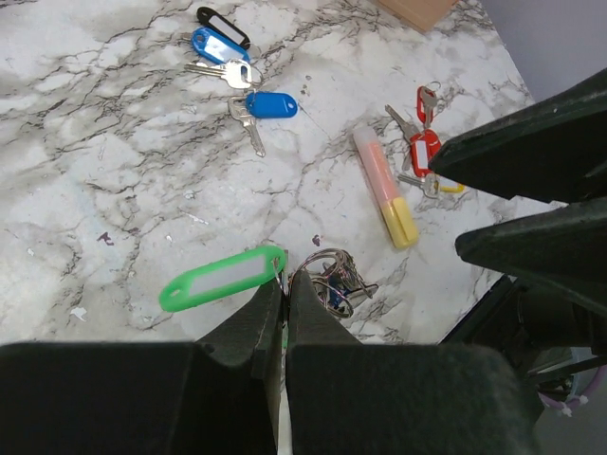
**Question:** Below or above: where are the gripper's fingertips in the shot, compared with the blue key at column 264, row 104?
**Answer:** below

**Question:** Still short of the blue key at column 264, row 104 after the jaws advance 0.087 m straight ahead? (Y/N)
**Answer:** Y

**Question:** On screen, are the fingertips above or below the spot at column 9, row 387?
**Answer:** above

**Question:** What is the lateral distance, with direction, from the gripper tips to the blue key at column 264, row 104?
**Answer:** left by 0.028 m

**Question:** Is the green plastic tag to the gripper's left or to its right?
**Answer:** left

